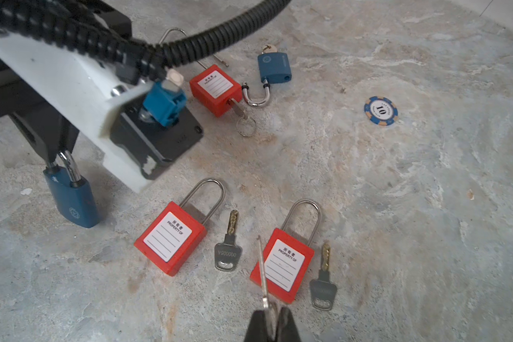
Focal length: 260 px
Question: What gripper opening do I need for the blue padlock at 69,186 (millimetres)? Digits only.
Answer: 32

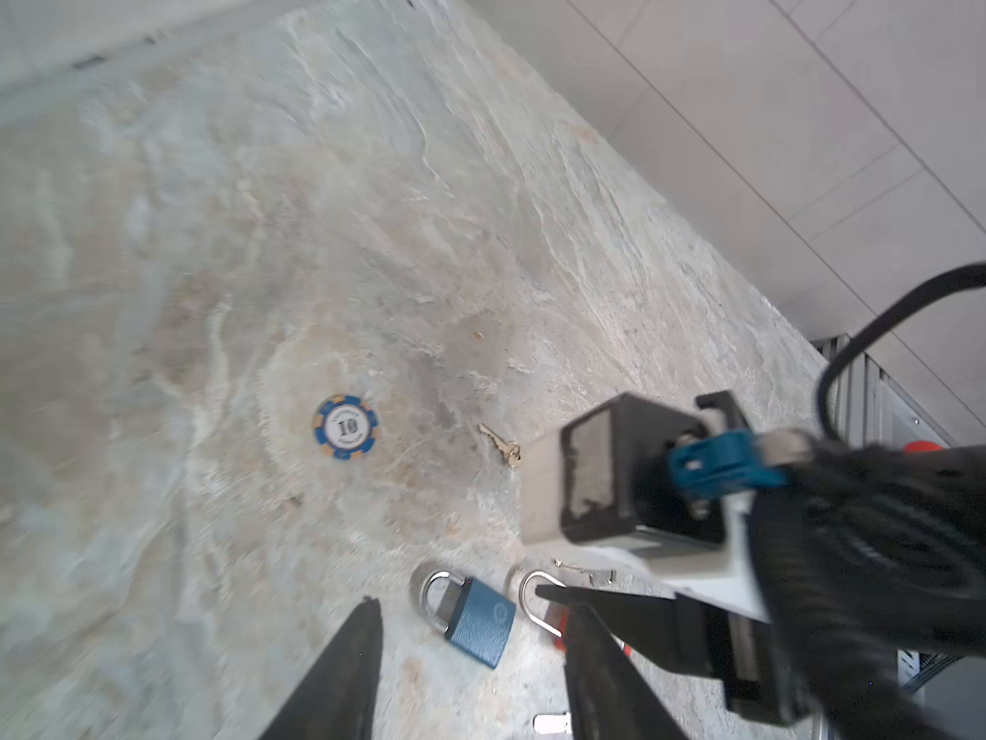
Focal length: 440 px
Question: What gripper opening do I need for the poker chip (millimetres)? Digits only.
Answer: 42

